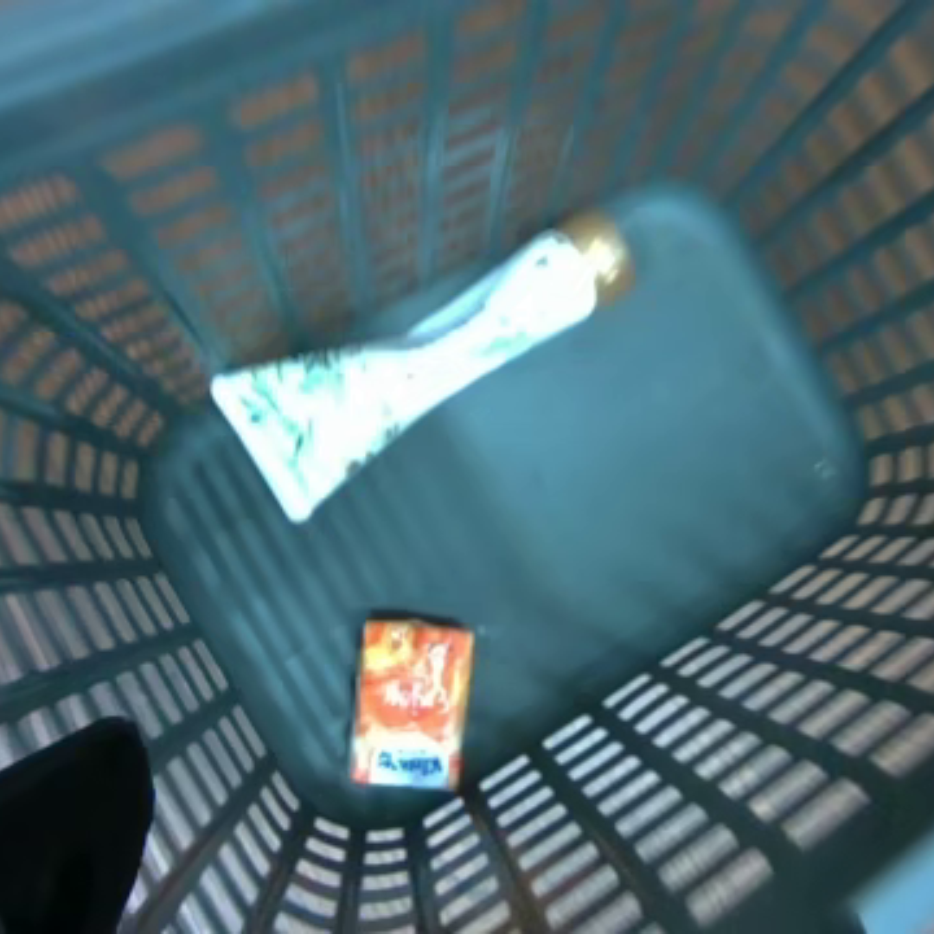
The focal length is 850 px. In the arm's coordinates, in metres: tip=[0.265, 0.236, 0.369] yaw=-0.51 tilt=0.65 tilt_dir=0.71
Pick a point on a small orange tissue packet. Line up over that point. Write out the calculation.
Small orange tissue packet: at (413, 649)
Going straight down, the gripper lands at: (404, 634)
Error right in the picture ≈ 0.005 m
Error up in the picture ≈ -0.006 m
Picture right, in the arm's axes = (cos(yaw), sin(yaw)) = (cos(-0.51), sin(-0.51)) = (0.873, -0.488)
Picture up, in the arm's axes = (-sin(yaw), cos(yaw)) = (0.488, 0.873)
Move = error right · picture right + error up · picture up = 0.005 · (0.873, -0.488) + (-0.006) · (0.488, 0.873) = (0.001, -0.008) m
New position = tip + move = (0.265, 0.236) + (0.001, -0.008) = (0.266, 0.228) m
Distance to move = √(0.001² + (-0.008)²) = 0.008 m
Lined up to begin with (within 0.02 m)? 0.008 < 0.02, so yes
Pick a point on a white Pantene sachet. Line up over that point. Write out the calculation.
White Pantene sachet: at (317, 406)
Going straight down, the gripper lands at: (404, 634)
Error right in the picture ≈ -0.045 m
Error up in the picture ≈ 0.104 m
Picture right, in the arm's axes = (cos(yaw), sin(yaw)) = (cos(-0.51), sin(-0.51)) = (0.873, -0.488)
Picture up, in the arm's axes = (-sin(yaw), cos(yaw)) = (0.488, 0.873)
Move = error right · picture right + error up · picture up = -0.045 · (0.873, -0.488) + 0.104 · (0.488, 0.873) = (0.011, 0.113) m
New position = tip + move = (0.265, 0.236) + (0.011, 0.113) = (0.276, 0.349) m
Distance to move = √(0.011² + 0.113²) = 0.114 m
Lined up to begin with (within 0.02 m)? 0.114 ≥ 0.02, so no
